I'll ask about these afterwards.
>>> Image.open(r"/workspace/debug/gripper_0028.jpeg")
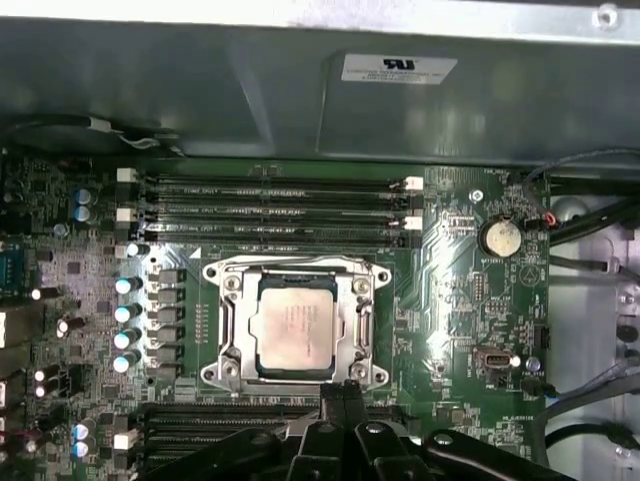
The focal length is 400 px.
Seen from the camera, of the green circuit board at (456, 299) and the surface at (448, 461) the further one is the green circuit board at (456, 299).
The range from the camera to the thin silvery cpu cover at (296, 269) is 0.216 meters.
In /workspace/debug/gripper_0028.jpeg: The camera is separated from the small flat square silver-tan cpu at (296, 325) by 0.210 meters.
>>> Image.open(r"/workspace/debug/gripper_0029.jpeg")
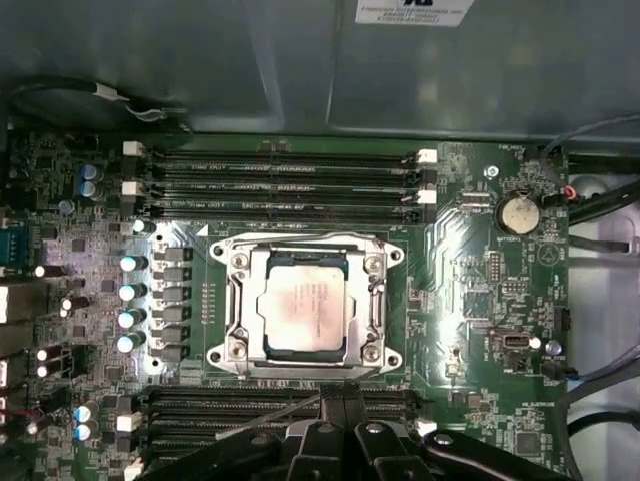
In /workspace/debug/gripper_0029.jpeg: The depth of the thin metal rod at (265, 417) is 0.204 meters.
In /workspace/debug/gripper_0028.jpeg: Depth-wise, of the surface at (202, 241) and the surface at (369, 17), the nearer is the surface at (369, 17).
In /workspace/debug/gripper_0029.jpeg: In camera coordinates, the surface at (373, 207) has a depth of 0.212 meters.
